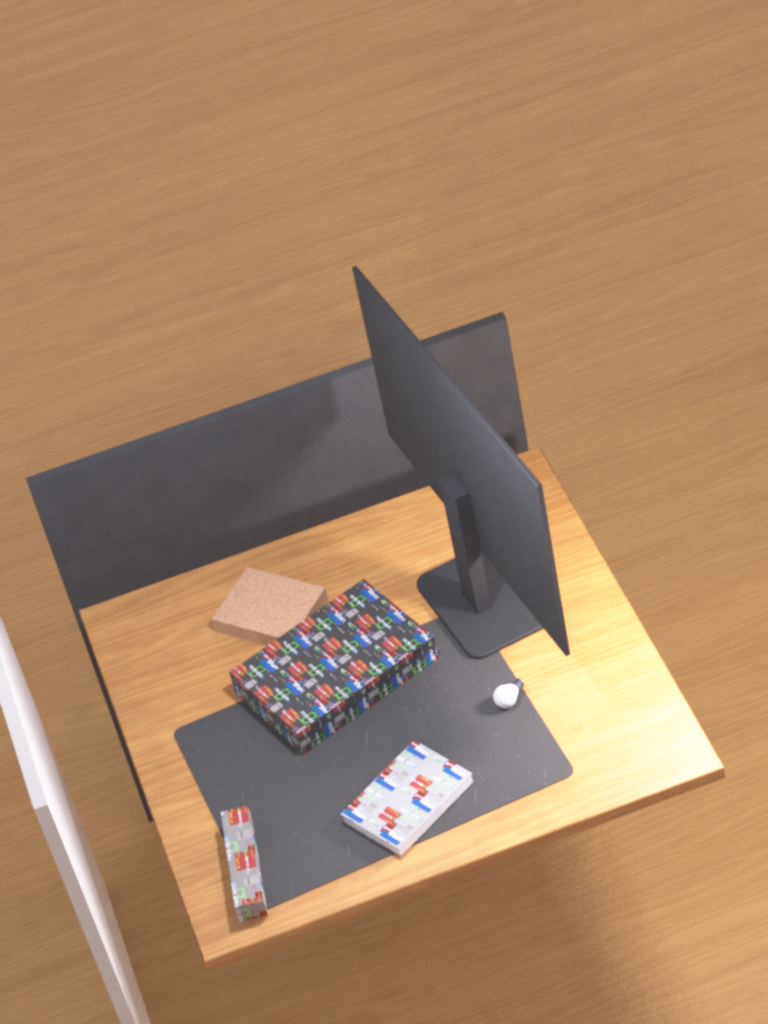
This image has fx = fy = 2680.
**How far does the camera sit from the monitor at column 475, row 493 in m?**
4.2m

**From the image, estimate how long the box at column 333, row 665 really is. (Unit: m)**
0.3m

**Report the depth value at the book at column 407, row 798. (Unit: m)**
4.1m

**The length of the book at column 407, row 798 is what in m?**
0.2m

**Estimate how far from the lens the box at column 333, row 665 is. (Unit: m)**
4.3m

